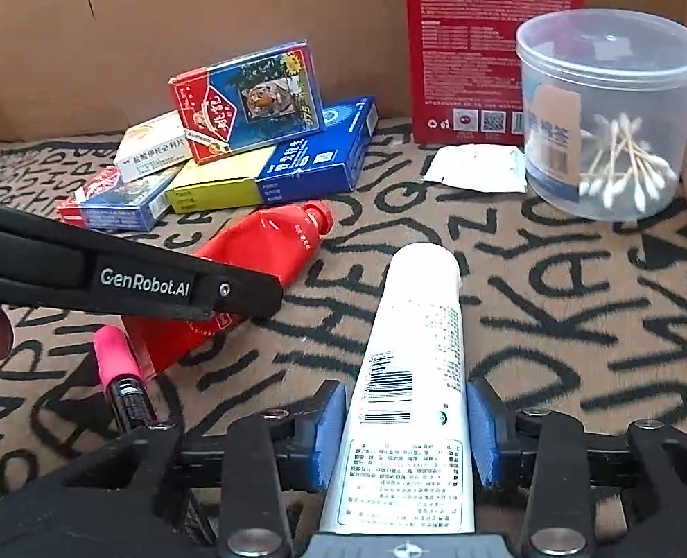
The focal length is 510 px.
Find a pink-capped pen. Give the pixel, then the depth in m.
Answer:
[119,373], 0.183 m

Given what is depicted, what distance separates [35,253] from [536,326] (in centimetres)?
17.2

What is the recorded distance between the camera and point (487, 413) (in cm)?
10.4

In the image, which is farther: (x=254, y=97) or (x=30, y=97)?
(x=30, y=97)

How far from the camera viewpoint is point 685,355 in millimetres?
162

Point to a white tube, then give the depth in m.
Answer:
[417, 331], 0.144 m

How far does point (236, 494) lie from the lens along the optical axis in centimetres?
7.0

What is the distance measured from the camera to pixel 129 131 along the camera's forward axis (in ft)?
1.238

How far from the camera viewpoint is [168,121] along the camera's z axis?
0.364m

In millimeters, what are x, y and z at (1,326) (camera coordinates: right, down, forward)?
(-108, 15, 136)

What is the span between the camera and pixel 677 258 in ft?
0.666

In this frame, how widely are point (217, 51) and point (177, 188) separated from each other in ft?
0.500

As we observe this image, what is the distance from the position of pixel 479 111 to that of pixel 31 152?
1.651ft

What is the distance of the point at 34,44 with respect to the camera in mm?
468

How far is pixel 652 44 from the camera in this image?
21.0 cm

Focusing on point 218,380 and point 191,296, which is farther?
point 218,380

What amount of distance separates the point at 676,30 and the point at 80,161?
19.93 inches

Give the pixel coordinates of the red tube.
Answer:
(247,262)

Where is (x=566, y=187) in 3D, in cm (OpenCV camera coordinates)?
(10.8, -4.5, 23.3)

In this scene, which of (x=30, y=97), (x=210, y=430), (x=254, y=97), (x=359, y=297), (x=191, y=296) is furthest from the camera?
(x=30, y=97)
